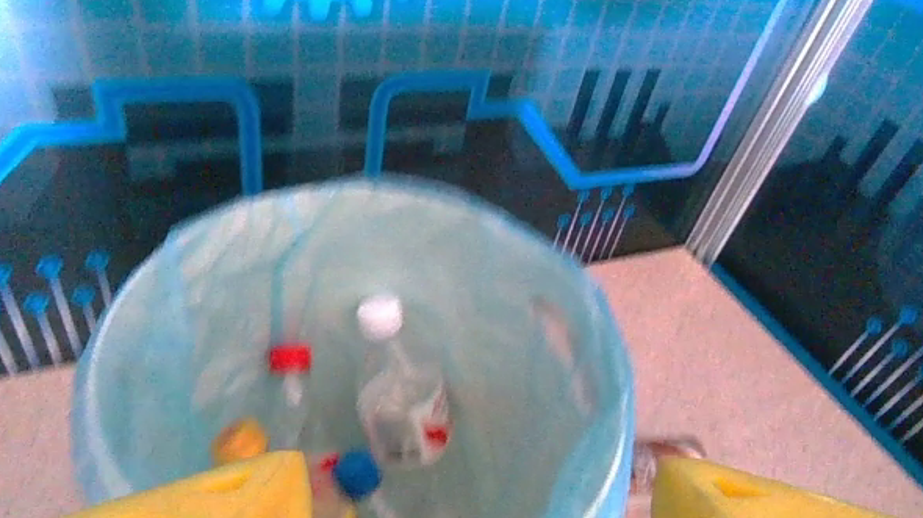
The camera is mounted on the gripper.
What is the remaining forward travel for the fingers to reach the round white teal-lined plastic bin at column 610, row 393?
Approx. 18.2 centimeters
L/R offset to the round white teal-lined plastic bin from the tips?
6.7 centimeters to the right
